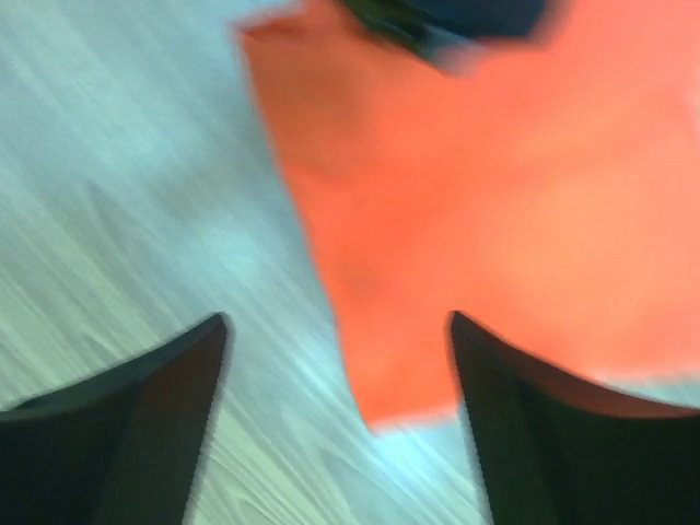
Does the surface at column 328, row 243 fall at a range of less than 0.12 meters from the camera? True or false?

false

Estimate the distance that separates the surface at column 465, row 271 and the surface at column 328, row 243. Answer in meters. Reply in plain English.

My estimate is 0.079 meters.

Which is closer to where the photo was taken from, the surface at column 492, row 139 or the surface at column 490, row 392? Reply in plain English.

The closer one is the surface at column 490, row 392.

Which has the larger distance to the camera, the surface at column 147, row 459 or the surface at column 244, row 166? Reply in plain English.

That's the surface at column 244, row 166.

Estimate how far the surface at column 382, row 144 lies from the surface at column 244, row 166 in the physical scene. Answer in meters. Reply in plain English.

It comes to 0.079 meters.

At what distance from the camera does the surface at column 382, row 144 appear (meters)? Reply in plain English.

Approximately 0.237 meters.

